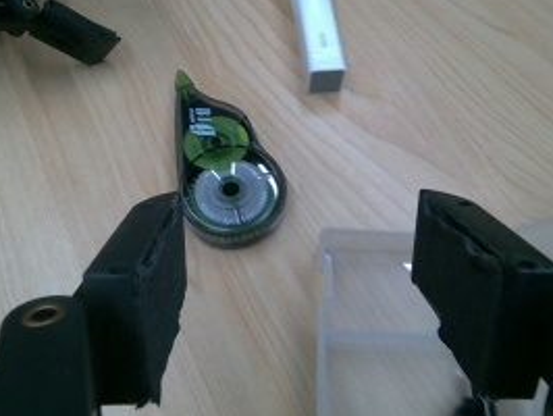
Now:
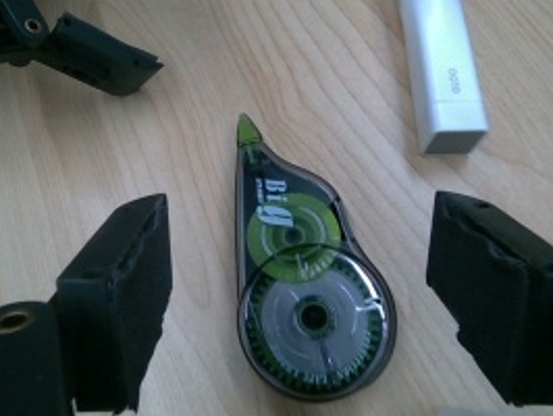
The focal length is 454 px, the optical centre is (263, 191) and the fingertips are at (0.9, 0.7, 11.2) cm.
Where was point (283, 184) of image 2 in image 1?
[208, 110]
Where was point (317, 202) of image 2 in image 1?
[232, 121]
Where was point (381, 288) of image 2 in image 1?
[277, 171]
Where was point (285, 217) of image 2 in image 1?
[210, 130]
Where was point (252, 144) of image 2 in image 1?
[186, 88]
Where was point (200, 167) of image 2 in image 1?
[150, 110]
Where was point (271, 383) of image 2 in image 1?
[203, 237]
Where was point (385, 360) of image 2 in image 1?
[277, 211]
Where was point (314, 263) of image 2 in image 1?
[231, 157]
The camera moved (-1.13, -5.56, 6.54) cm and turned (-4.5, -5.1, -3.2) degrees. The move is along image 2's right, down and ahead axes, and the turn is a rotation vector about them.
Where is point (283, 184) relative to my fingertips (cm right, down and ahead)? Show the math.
Match in image 1: (208, 110)
Lens distortion: small
Corrected for the turn = (208, 110) rotated by (4.5, 5.1, 3.2) degrees = (254, 71)
Shift in y = 71 - 184 = -113 px
Pixels from centre = 71 - 191 = -120 px
Depth = (focal length * move down - pixels from centre * move ahead) / shift = (454 * (-5.56) - (-120) * 6.54) / (-113) = (-2524.24 - (-784.8)) / (-113) = -1739.44 / (-113) = 15.4 cm
Right of the camera = (x - centre x) * depth / focal length = (283 - 263) * 15.4 / 454 = 0.7 cm
Down from the camera = (y - centre y) * depth / focal length = (184 - 191) * 15.4 / 454 = -0.2 cm
From the fingertips = (right, down, depth) - fingertips = (0.7, -0.2, 15.4) - (0.9, 0.7, 11.2) = (-0.2, -0.9, 4.2) cm
Would the fingertips close on that exact spot? no
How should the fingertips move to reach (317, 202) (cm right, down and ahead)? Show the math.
Match in image 1: (232, 121)
Lens distortion: small
Corrected for the turn = (232, 121) rotated by (4.5, 5.1, 3.2) degrees = (277, 84)
Shift in y = 84 - 202 = -118 px
Pixels from centre = 84 - 191 = -107 px
Depth = (focal length * move down - pixels from centre * move ahead) / shift = (454 * (-5.56) - (-107) * 6.54) / (-118) = (-2524.24 - (-699.78)) / (-118) = -1824.46 / (-118) = 15.5 cm
Right of the camera = (x - centre x) * depth / focal length = (317 - 263) * 15.5 / 454 = 1.8 cm
Down from the camera = (y - centre y) * depth / focal length = (202 - 191) * 15.5 / 454 = 0.4 cm
From the fingertips = (right, down, depth) - fingertips = (1.8, 0.4, 15.5) - (0.9, 0.7, 11.2) = (0.9, -0.3, 4.3) cm
Would the fingertips close on that exact spot? no
